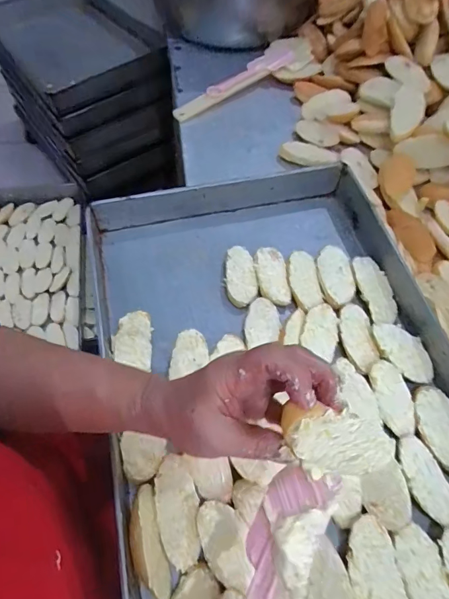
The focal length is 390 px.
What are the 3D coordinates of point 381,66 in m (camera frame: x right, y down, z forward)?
(0.257, -0.384, 0.697)

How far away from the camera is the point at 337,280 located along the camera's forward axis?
511mm

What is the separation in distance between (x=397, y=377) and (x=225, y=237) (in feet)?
0.928

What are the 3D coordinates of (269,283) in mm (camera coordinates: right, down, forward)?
(55, -19, 502)

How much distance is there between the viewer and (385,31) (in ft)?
2.240

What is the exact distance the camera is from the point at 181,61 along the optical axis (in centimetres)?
79.8

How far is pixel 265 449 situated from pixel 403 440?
0.713 ft

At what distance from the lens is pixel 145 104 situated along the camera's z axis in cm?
113.8

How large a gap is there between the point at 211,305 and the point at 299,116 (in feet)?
1.339

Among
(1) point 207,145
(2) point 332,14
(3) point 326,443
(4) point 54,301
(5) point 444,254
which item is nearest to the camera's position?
(3) point 326,443

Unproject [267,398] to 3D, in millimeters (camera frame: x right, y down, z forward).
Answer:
(30, 72, 284)

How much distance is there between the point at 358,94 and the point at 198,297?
0.457m

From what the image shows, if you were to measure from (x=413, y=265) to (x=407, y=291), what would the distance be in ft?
0.155

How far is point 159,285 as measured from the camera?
0.512m

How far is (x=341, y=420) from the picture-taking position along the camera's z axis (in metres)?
0.245

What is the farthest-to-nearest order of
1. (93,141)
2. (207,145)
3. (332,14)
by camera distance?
(93,141), (332,14), (207,145)

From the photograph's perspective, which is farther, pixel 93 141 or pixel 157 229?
pixel 93 141

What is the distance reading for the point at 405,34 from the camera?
0.686 metres

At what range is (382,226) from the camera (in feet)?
1.709

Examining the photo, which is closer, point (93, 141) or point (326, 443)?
point (326, 443)

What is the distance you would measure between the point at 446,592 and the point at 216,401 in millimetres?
281

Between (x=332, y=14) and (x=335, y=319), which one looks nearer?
(x=335, y=319)

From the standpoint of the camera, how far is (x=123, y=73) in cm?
104.5
